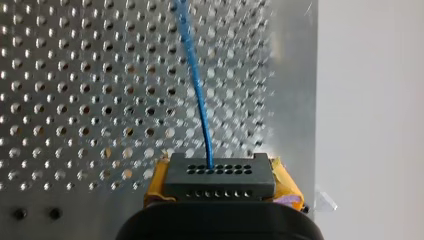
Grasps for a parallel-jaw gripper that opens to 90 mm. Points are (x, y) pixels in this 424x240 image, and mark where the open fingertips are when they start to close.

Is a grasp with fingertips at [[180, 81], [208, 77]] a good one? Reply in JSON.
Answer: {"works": true}

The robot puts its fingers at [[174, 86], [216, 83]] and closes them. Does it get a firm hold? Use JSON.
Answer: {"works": true}

